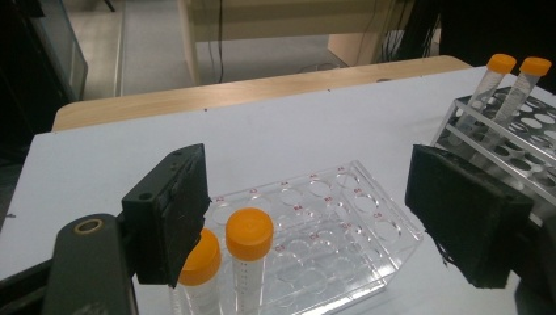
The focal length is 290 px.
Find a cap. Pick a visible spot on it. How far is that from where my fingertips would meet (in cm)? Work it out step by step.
Where the fingertips would meet: at (303, 162), depth ≈ 11.2 cm
Cap: at (249, 226), depth ≈ 12.2 cm
Ahead = object depth - fingertip depth = 12.2 - 11.2 = 1.0 cm
Right of the fingertips ≈ -2.2 cm
Down from the fingertips ≈ 2.7 cm
Total distance = √(ahead² + right² + down²) = √(1.0² + (-2.2)² + 2.7²) = 3.6 cm
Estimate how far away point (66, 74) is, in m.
1.323
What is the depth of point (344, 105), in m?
0.433
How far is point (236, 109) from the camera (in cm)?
40.5
